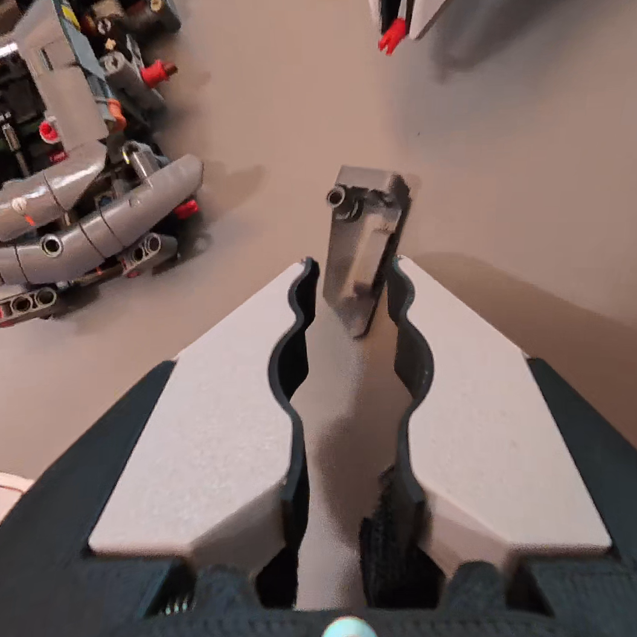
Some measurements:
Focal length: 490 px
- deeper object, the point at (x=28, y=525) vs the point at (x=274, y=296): The point at (x=274, y=296)
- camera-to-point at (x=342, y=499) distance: 16.0cm
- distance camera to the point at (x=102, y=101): 16.4cm
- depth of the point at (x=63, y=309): 19.6cm
